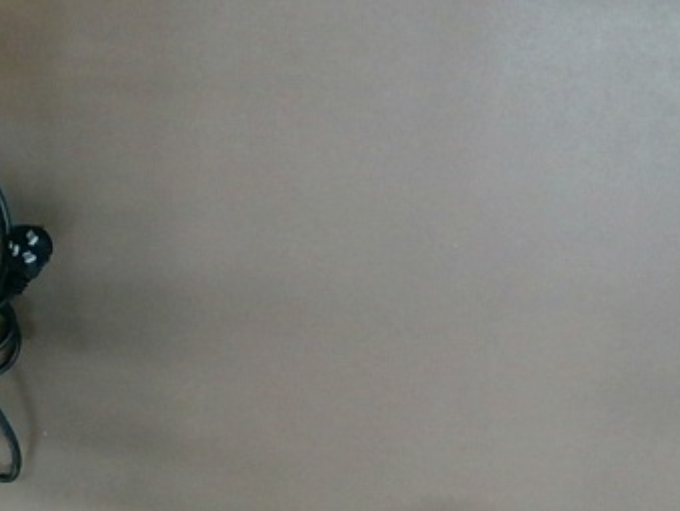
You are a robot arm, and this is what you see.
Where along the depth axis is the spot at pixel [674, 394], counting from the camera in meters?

0.622 m.

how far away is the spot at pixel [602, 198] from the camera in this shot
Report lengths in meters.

0.587 m.

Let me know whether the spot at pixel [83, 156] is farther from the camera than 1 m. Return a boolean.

False

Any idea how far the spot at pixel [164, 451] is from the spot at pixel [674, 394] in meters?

0.415 m.

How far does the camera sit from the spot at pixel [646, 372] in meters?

0.619 m.

